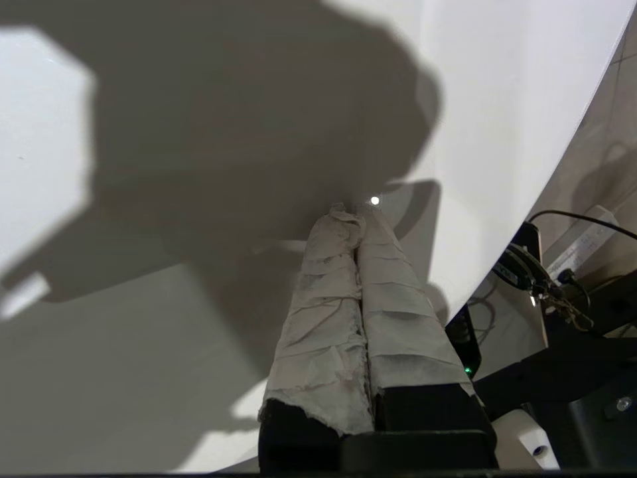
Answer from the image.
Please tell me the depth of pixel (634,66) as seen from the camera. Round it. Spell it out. seventy-two centimetres
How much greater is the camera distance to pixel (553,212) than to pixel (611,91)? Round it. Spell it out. twelve centimetres
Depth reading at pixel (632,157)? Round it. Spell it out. eighty-six centimetres
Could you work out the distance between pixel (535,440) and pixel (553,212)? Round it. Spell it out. sixty-nine centimetres
